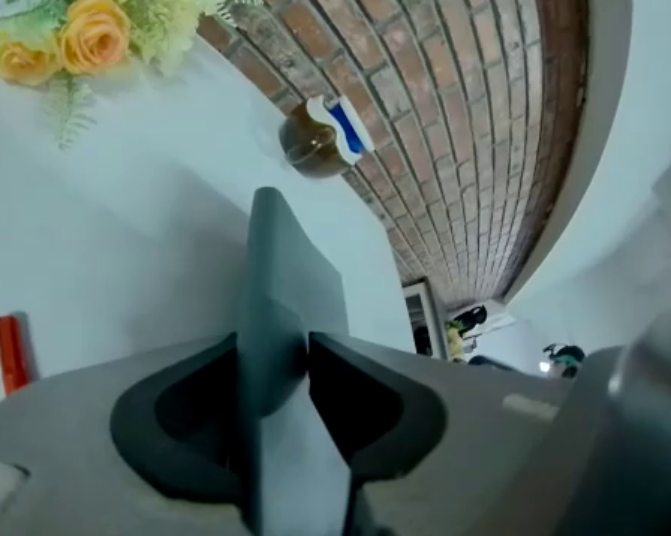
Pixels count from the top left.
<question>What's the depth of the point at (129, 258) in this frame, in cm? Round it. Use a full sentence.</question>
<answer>The estimated depth of the point at (129, 258) from the camera is 7 cm.</answer>
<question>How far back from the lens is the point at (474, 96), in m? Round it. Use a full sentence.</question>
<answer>The distance from the camera to the point at (474, 96) is 0.39 m.</answer>
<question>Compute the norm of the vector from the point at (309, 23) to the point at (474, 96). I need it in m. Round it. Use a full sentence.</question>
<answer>The 3D distance between the point at (309, 23) and the point at (474, 96) comes to 0.38 m.</answer>
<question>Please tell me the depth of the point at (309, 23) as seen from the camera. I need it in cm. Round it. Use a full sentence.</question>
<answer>The estimated depth of the point at (309, 23) from the camera is 22 cm.</answer>
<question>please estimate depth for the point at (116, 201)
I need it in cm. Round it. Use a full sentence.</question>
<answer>Looking through the camera, the point at (116, 201) is about 7 cm away.</answer>
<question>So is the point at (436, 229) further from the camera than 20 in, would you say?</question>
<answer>yes</answer>
